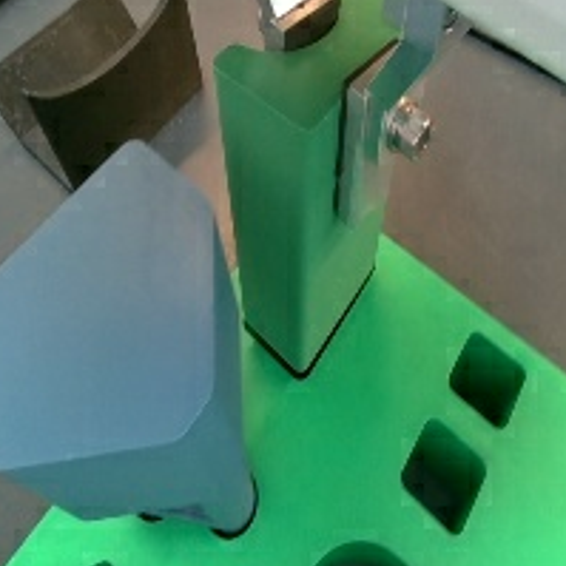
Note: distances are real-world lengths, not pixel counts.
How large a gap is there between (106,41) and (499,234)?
327 mm

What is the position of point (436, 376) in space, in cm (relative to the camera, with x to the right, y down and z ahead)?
(6.8, 3.1, 19.6)

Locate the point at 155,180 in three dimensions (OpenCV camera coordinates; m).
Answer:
(-0.033, -0.020, 0.118)

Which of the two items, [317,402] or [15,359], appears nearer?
[15,359]

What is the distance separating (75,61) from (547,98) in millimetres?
373

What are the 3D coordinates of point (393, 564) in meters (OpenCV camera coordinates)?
(0.045, 0.085, 0.181)

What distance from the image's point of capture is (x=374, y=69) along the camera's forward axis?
114mm

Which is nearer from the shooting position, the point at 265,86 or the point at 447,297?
the point at 265,86

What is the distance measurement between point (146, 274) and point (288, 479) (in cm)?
10.5

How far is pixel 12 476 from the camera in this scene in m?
0.094

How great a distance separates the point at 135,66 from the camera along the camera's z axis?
30.2 cm

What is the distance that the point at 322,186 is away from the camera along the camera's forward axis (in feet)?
0.418

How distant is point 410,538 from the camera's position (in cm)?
17.1

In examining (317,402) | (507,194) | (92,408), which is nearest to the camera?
(92,408)

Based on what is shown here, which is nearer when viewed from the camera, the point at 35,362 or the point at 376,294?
the point at 35,362

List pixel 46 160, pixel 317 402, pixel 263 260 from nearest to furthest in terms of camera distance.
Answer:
1. pixel 263 260
2. pixel 317 402
3. pixel 46 160

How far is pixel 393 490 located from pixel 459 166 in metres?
0.196

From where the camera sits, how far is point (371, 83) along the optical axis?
110 mm

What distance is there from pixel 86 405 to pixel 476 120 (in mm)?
315

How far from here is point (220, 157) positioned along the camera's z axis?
328 millimetres

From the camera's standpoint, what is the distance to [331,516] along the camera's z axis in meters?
0.177

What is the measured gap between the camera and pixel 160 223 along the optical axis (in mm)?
112
